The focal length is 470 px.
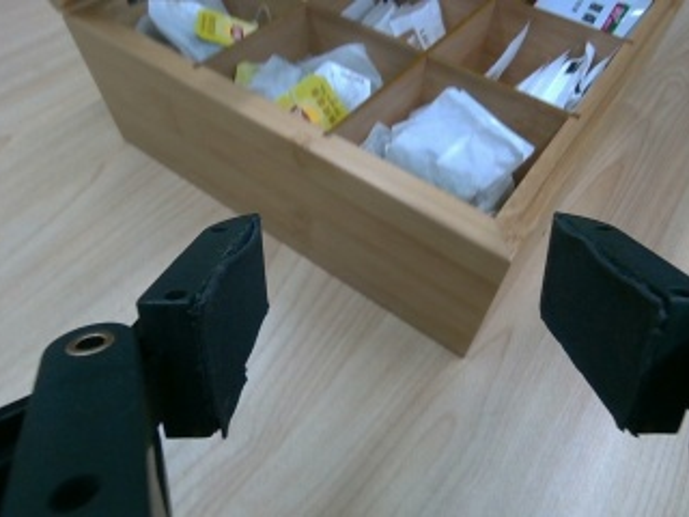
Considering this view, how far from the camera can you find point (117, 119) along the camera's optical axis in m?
0.268

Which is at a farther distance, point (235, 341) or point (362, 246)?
point (362, 246)

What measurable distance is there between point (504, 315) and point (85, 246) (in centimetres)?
20.5

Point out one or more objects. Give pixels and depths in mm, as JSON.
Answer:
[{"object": "box", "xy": [392, 227], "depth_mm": 167}]

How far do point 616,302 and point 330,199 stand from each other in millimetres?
120

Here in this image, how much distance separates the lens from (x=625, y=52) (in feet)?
0.666

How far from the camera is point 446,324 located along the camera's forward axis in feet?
0.619

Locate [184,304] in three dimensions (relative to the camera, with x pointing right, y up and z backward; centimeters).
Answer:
(-2.4, -0.7, -7.2)

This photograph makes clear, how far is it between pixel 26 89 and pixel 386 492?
0.322 meters

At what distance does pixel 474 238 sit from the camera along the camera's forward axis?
0.475 feet

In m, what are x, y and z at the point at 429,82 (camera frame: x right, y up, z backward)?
(0.038, 0.079, -0.207)

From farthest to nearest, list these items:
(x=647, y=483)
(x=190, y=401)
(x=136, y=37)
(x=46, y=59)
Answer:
(x=46, y=59), (x=136, y=37), (x=647, y=483), (x=190, y=401)

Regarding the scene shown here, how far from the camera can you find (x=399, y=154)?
0.593 feet

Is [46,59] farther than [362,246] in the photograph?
Yes

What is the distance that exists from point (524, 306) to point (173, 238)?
0.174m

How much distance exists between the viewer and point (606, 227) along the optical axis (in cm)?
9.3

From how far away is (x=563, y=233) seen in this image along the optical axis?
0.094 meters

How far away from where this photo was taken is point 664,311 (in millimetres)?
67
